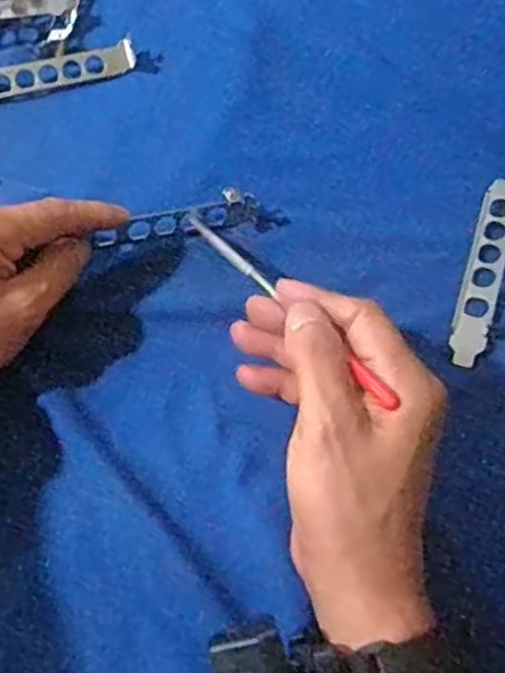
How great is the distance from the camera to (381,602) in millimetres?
311

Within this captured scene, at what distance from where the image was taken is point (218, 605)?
358mm

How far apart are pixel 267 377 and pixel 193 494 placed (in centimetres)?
6.8

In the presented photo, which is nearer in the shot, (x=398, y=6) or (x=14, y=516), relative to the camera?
(x=14, y=516)

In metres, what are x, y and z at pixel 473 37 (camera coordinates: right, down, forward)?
(0.149, -0.203, 0.523)

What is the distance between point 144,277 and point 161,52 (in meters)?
0.173

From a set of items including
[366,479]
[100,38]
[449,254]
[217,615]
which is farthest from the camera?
[100,38]

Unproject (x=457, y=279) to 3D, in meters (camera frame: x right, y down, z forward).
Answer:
(0.116, -0.033, 0.448)

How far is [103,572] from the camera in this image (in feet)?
1.214

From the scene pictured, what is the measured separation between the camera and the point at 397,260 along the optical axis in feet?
1.494

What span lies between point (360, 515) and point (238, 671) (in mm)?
76

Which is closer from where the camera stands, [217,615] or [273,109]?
[217,615]

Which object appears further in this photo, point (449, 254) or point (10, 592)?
point (449, 254)

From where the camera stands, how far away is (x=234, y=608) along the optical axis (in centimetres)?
35.5

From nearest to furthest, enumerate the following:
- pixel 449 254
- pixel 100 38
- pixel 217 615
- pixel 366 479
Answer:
pixel 366 479, pixel 217 615, pixel 449 254, pixel 100 38

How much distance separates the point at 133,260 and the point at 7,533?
0.160 metres

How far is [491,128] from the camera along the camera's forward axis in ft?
1.588

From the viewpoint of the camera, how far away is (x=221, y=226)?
1.449 ft

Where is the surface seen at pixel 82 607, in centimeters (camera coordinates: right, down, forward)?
(-8.0, 12.7, 36.5)

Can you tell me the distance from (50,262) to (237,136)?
0.160 meters

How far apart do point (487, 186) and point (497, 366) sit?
112mm

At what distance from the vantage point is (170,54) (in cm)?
50.2

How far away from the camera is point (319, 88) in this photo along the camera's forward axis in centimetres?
49.7
